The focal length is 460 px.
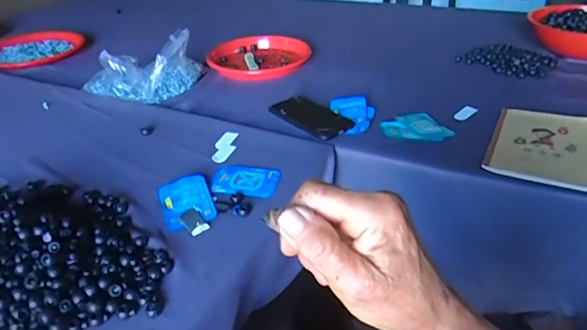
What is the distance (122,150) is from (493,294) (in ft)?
2.19

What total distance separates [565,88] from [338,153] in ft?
1.61

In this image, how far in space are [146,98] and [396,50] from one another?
0.58 metres

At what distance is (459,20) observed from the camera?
1142mm

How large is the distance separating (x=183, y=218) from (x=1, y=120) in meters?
0.50

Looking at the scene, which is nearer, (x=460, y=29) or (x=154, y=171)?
(x=154, y=171)

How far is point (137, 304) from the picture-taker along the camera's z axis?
1.556 feet

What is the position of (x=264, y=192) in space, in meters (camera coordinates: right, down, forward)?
(-0.040, 0.037, 0.630)

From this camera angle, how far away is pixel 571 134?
71.5 cm

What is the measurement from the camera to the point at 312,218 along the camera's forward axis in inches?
9.54

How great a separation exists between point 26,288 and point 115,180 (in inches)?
9.66

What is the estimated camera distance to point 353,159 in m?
0.72

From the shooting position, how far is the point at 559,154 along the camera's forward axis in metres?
0.68

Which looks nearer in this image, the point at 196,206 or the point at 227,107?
the point at 196,206

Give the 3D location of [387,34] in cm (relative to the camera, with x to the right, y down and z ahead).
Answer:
(22.5, -31.4, 110.1)

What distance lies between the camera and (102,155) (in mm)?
741

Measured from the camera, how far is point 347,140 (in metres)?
0.74

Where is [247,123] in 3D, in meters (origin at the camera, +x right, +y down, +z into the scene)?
(-0.079, -0.071, 0.790)

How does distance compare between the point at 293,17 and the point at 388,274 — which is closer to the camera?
the point at 388,274

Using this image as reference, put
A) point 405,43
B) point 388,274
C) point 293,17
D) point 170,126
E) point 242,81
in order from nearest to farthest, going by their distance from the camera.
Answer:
point 388,274
point 170,126
point 242,81
point 405,43
point 293,17

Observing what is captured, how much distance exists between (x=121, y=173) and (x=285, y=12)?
31.29 inches

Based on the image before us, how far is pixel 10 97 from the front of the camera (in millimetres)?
925

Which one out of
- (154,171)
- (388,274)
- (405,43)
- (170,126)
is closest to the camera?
(388,274)
